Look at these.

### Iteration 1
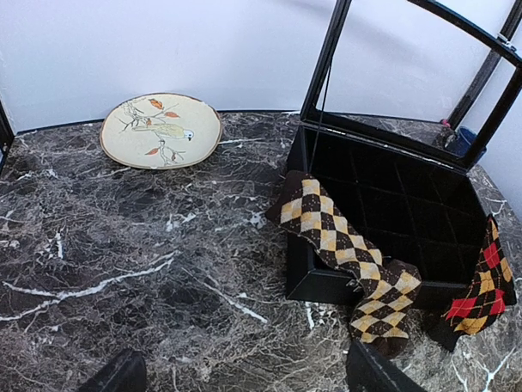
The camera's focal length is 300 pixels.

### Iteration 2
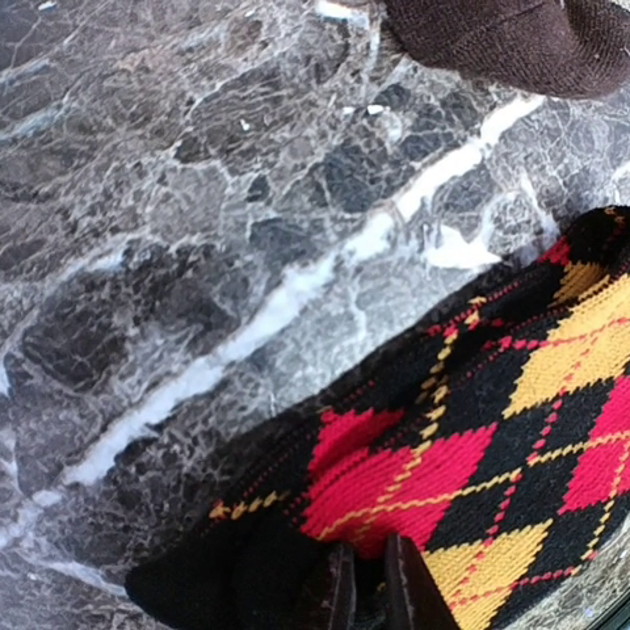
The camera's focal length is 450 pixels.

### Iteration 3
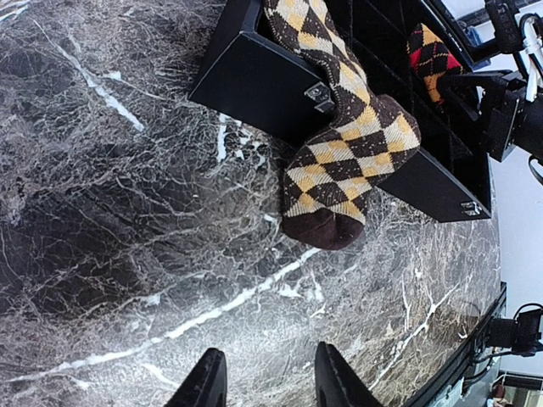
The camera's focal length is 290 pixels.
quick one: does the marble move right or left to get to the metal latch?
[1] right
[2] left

1

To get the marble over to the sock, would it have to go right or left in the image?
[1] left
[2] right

2

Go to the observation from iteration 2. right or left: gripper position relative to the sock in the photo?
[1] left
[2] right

1

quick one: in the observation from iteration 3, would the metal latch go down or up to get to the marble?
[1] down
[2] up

1

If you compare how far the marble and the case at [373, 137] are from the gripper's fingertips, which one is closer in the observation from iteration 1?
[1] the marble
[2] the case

1

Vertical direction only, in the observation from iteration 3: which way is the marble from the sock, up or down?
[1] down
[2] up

1

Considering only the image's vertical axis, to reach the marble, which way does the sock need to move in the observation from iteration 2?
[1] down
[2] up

1

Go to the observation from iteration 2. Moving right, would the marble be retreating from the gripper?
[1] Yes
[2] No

2

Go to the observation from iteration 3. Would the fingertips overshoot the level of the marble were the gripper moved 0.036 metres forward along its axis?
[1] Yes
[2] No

2

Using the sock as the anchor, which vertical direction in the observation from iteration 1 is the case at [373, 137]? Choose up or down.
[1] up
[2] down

1

